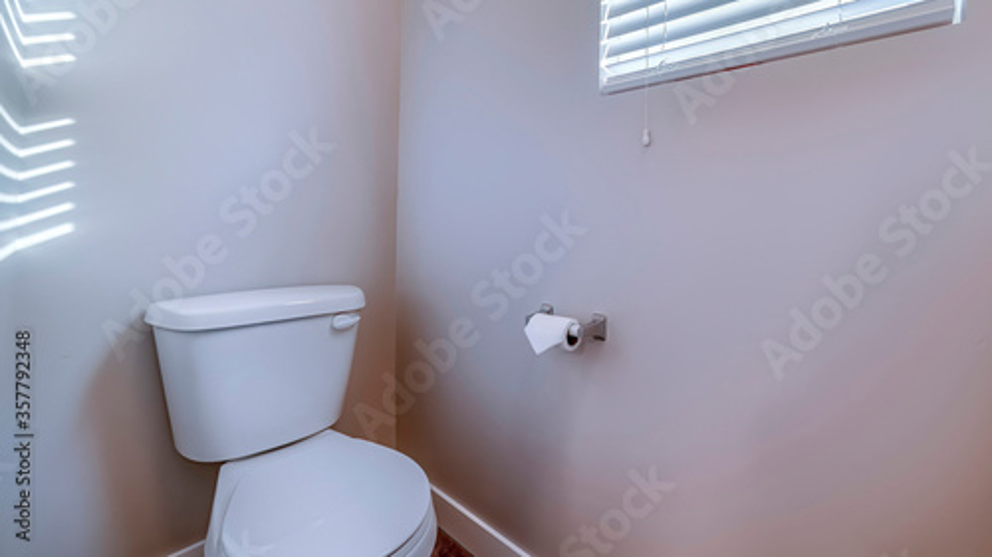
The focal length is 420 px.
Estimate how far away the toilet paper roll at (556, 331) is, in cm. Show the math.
Endpoints: (523, 332), (581, 332)
Physical size ≈ 12.7 cm
Size in the image = 581 − 523 = 58 px
Depth = focal length × physical size ÷ size in the image = 420 × 12.7 ÷ 58 = 92.0 cm
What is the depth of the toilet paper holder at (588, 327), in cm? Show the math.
Endpoints: (524, 317), (606, 334)
Physical size ≈ 19.2 cm
Size in the image = √((606 − 524)² + (334 − 317)²) = 84 px
Depth = focal length × physical size ÷ size in the image = 420 × 19.2 ÷ 84 = 96.0 cm
